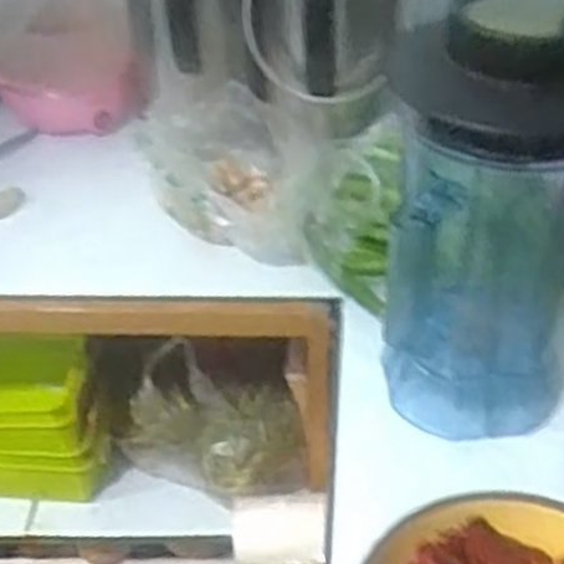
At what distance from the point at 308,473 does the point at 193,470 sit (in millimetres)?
140

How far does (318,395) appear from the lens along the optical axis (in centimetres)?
92.1

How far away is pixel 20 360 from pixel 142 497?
0.203m

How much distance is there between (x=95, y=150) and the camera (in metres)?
1.050

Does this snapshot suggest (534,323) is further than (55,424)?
No

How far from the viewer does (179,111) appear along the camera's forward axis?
1.031 meters

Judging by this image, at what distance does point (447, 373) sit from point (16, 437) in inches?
19.61

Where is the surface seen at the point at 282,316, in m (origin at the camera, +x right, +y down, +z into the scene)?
(0.001, 0.031, 0.882)

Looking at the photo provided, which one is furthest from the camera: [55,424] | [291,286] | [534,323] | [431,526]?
[55,424]

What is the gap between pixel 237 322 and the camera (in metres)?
0.893

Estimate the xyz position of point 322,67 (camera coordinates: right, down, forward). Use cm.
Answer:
(3.9, -20.4, 93.8)

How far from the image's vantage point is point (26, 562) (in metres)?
1.175

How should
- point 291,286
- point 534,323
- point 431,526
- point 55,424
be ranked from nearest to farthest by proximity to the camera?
point 431,526 < point 534,323 < point 291,286 < point 55,424

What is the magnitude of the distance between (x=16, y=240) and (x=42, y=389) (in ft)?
0.587

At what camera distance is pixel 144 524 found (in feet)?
3.530

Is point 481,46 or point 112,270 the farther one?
point 112,270

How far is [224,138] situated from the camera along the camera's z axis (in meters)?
1.019

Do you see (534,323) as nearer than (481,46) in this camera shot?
No

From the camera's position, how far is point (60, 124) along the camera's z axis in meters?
1.075

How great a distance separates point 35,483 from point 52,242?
29.4cm

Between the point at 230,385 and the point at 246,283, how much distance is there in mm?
145

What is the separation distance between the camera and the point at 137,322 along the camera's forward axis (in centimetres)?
90.2

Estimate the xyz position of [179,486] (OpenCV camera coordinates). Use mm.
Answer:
(-113, 226, 1077)
